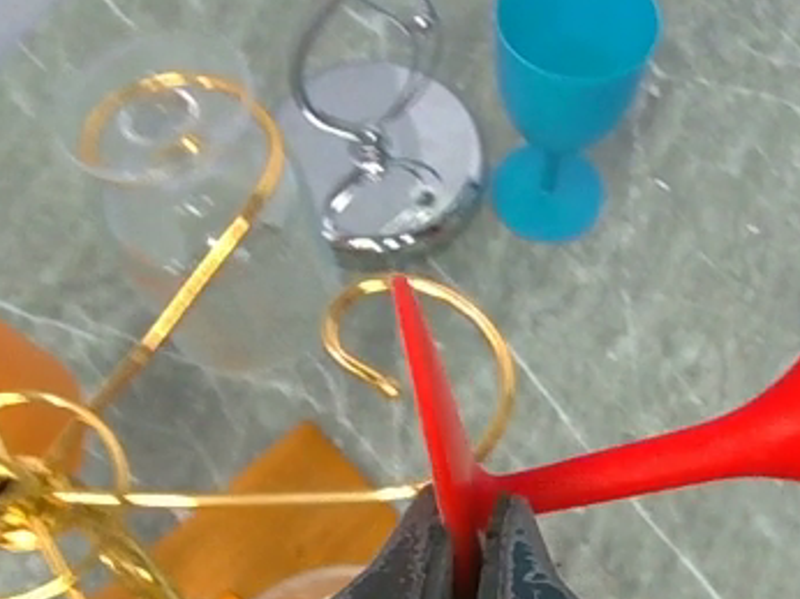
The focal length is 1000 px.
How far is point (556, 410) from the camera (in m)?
0.610
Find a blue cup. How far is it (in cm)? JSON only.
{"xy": [576, 19], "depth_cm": 55.1}
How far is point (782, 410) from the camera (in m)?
0.151
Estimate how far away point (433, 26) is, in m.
0.696
